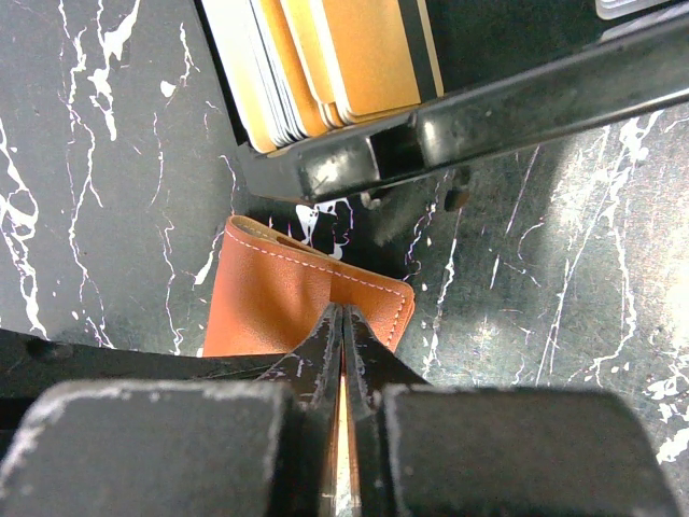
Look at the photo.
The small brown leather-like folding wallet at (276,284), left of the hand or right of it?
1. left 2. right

1

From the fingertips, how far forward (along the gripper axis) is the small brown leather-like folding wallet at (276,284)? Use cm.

1.2 centimeters

